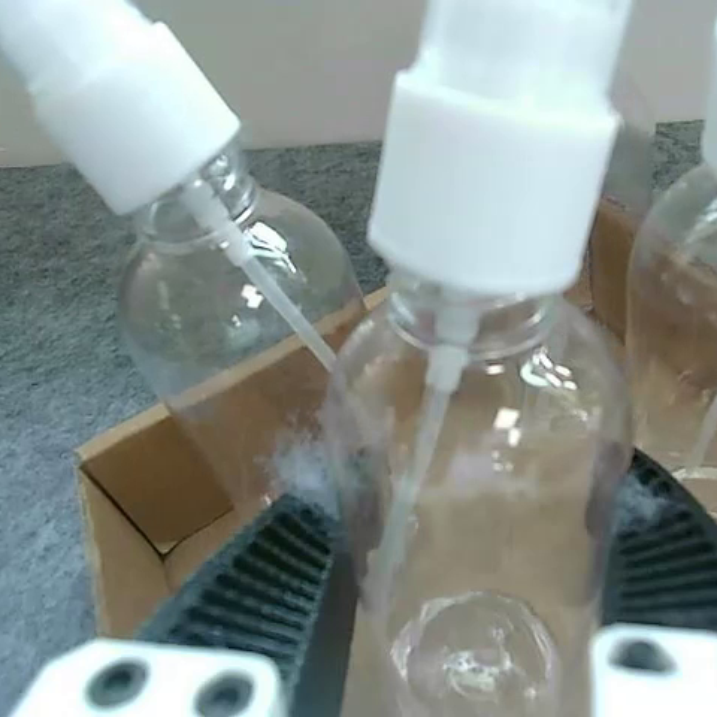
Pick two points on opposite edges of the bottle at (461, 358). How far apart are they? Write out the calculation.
Actual size ≈ 3.5 cm
Endpoints: (338, 358), (611, 358)
Size in the image = 611 - 338 = 273 px
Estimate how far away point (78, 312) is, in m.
0.27
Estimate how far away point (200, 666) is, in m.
0.07
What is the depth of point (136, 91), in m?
0.09
